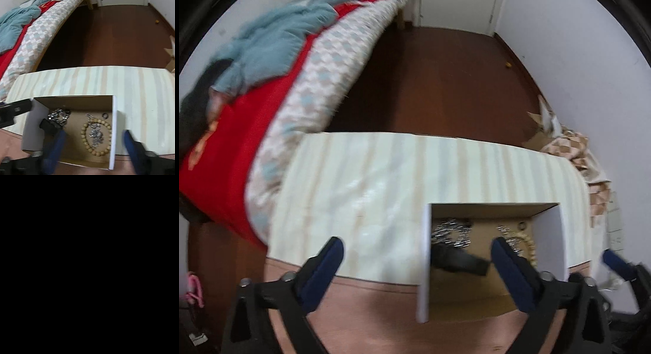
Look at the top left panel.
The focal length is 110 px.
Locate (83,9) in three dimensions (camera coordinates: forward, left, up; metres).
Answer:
(1.777, 0.096, 1.492)

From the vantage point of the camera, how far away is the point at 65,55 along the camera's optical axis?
1.09 m

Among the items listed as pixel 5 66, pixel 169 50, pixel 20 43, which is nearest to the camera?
pixel 5 66

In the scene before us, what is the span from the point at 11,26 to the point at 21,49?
0.24m

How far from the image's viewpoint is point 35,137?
0.22m

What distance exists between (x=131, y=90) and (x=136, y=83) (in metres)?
0.02

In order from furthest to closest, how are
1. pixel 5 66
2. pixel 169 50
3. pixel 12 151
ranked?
pixel 169 50, pixel 5 66, pixel 12 151

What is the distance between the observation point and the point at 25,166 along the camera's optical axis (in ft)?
0.19

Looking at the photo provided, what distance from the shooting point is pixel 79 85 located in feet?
0.98

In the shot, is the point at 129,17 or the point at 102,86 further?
the point at 129,17

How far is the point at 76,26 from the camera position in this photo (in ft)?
4.61

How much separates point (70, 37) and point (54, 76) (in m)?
1.09

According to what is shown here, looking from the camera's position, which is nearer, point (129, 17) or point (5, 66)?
point (5, 66)

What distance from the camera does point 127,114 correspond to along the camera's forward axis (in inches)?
8.90

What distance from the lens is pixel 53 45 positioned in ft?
4.16

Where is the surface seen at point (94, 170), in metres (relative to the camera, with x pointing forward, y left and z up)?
(0.182, -0.012, -0.165)

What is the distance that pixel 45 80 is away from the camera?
0.35m

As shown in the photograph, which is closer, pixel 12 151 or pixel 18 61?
pixel 12 151

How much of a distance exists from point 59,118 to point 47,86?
0.12m

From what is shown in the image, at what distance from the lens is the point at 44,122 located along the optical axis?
214 millimetres

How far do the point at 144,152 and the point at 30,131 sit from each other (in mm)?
221

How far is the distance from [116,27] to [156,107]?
1.23m

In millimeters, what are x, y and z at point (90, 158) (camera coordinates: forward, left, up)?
(197, -4, -144)
